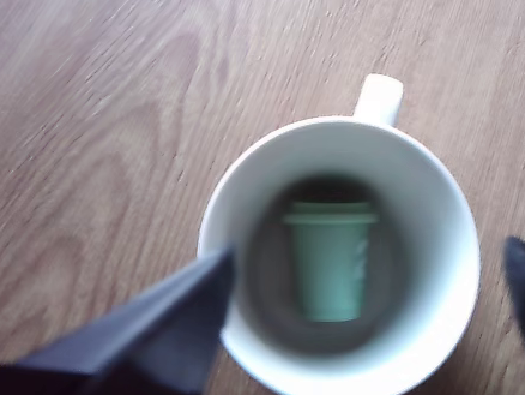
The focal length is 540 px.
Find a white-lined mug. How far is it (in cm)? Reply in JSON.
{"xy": [345, 365], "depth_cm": 17.9}
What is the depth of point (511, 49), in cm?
27.5
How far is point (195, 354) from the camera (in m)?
0.110
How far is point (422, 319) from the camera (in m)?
0.181
